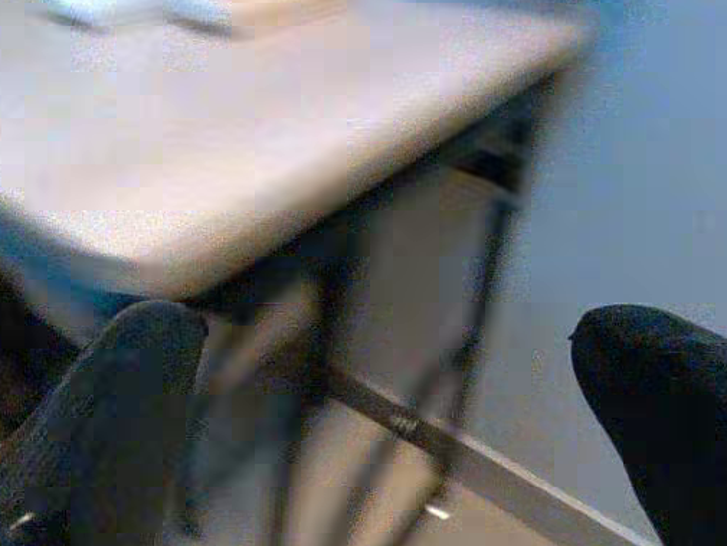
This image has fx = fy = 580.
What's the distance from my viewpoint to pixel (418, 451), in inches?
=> 35.8 inches
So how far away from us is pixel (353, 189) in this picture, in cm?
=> 22.7 centimeters
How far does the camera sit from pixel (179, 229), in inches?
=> 6.7 inches
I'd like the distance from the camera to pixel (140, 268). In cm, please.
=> 16.4 centimeters
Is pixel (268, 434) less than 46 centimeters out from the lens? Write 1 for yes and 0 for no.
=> 0
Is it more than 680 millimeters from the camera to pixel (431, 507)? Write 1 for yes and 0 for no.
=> 1
